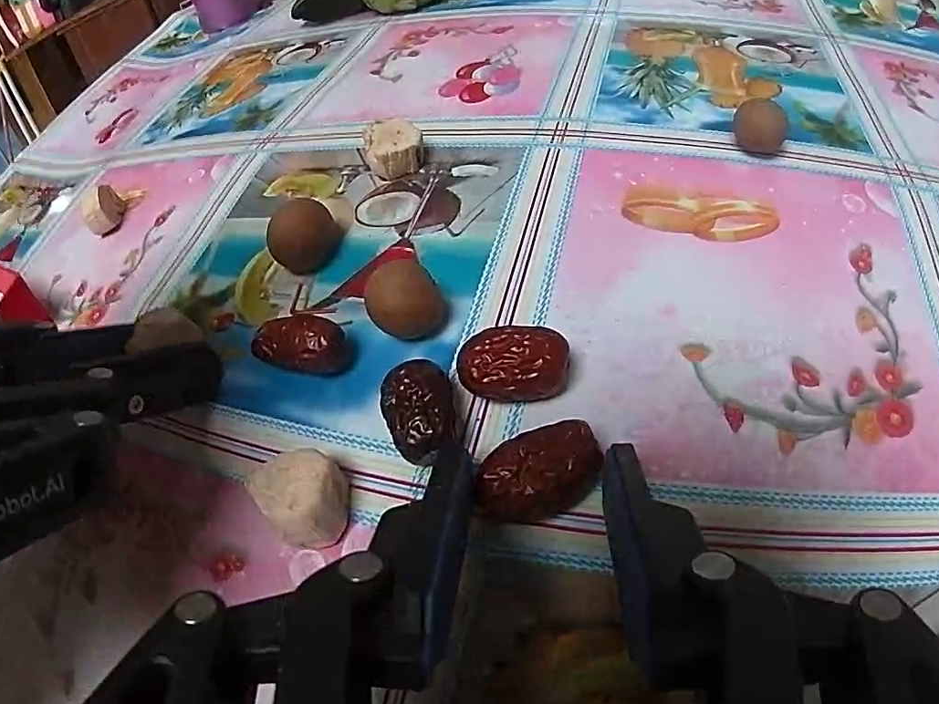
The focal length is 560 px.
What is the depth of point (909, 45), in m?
0.274
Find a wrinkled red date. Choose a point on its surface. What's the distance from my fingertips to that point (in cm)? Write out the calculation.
Where the fingertips would meet: at (541, 469), depth ~ 12.9 cm
Wrinkled red date: at (537, 469), depth ~ 11.8 cm
Forward = object depth - fingertip depth = 11.8 - 12.9 = -1.1 cm
Right of the fingertips ~ -0.1 cm
Down from the fingertips ~ -0.3 cm
Distance = sqrt(forward**2 + right**2 + down**2) = sqrt((-1.1)**2 + (-0.1)**2 + (-0.3)**2) = 1.1 cm
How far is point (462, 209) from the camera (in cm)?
19.3
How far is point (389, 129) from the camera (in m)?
0.206
